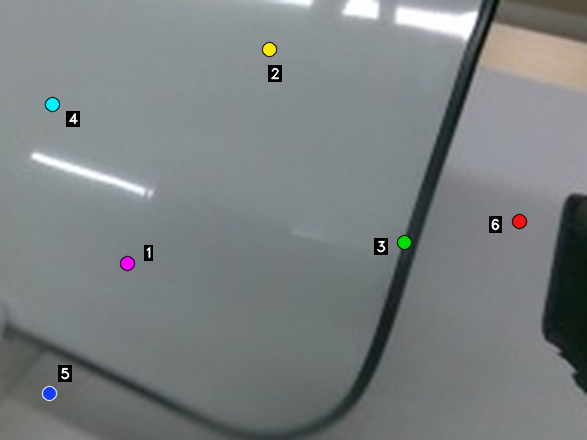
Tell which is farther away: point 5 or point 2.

point 5

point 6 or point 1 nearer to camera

point 1

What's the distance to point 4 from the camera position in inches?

7

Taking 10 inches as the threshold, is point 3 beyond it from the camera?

no

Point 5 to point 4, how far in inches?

3

